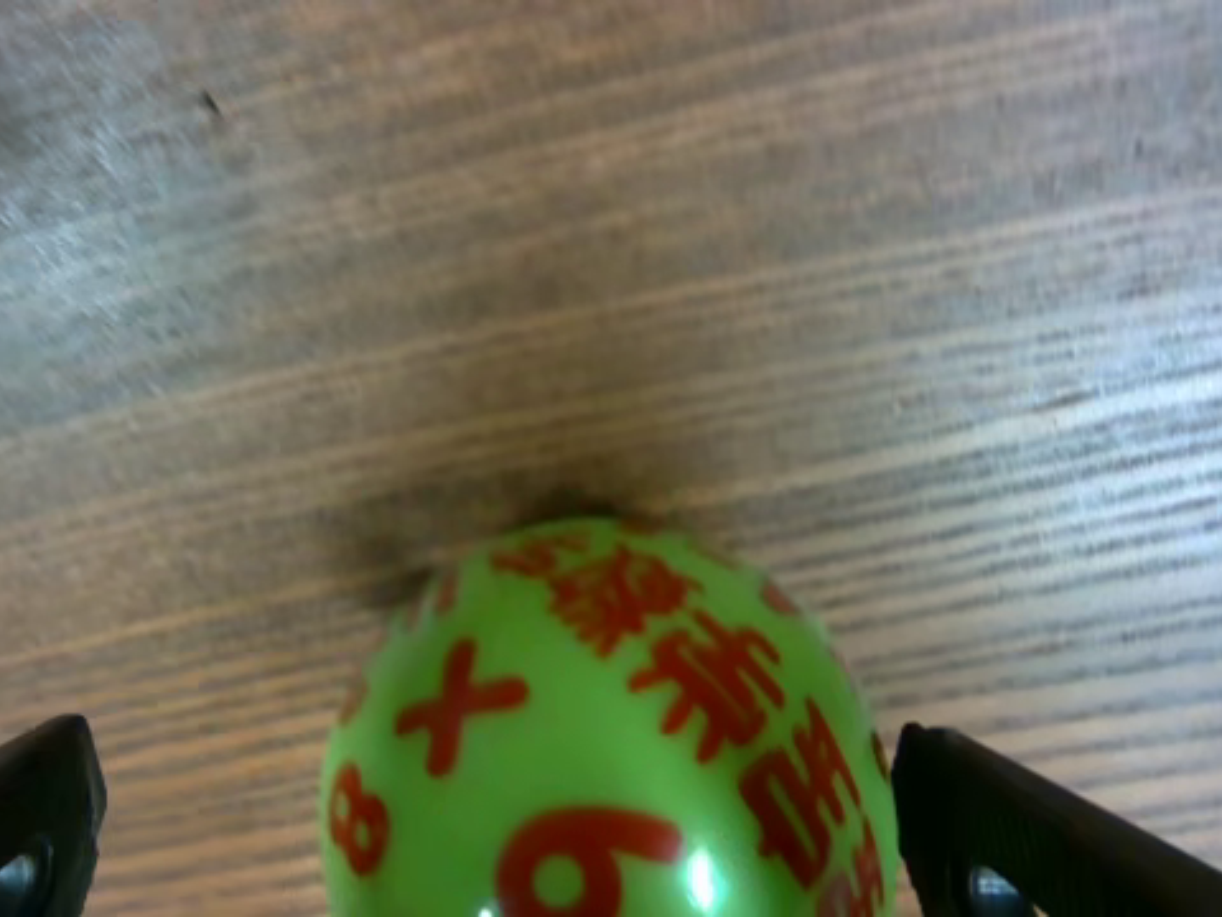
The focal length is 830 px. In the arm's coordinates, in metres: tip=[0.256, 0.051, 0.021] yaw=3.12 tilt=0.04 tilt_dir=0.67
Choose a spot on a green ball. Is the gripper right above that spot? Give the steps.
Green ball: at (607, 760)
Spot straight below the gripper: (523, 585)
Error right in the image ≈ 0.009 m
Error up in the image ≈ 0.019 m, ignoring height (the point only appears below the landing spot because of the viewpoint)
Image right, in the arm's axes = (cos(yaw), sin(yaw)) = (cos(3.12), sin(3.12)) = (-1.000, 0.022)
Image up, in the arm's axes = (-sin(yaw), cos(yaw)) = (-0.022, -1.000)
Move = error right × image right + error up × image up = 0.009 × (-1.000, 0.022) + 0.019 × (-0.022, -1.000) = (-0.009, -0.019) m
New position = tip + move = (0.256, 0.051) + (-0.009, -0.019) = (0.247, 0.032) m
Length of the move = √((-0.009)² + (-0.019)²) = 0.021 m
Lined up (within 0.02 m)? 0.021 ≥ 0.02, so no
